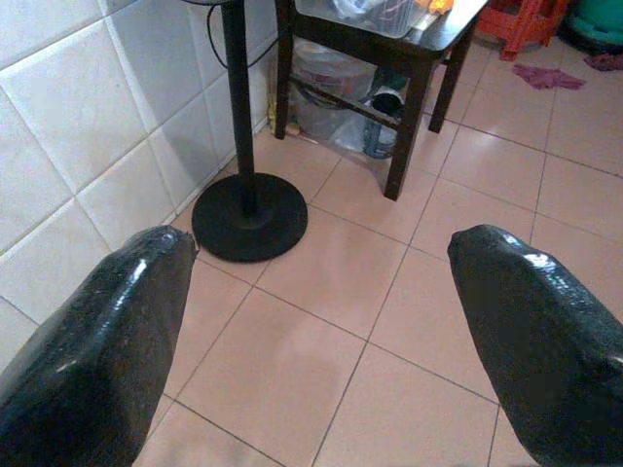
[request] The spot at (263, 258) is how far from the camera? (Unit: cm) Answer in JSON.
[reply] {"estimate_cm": 89.3}
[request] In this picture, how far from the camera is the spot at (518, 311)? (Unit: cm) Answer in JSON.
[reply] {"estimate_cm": 7.3}
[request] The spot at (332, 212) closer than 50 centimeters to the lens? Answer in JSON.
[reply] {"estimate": false}
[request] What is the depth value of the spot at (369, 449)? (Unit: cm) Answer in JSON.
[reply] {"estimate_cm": 69.7}
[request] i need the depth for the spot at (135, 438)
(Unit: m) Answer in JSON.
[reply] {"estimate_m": 0.070}
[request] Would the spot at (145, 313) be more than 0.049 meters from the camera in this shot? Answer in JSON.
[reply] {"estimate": true}
